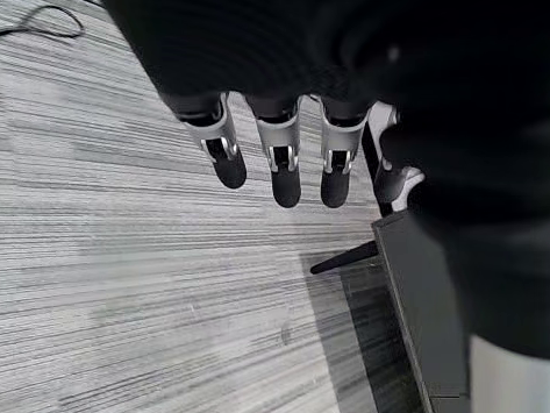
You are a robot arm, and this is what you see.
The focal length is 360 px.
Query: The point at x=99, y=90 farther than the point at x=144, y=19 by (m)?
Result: 0.654m.
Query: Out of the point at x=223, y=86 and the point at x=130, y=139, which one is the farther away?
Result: The point at x=130, y=139.
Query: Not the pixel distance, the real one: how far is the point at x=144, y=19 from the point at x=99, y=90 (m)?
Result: 0.733m.
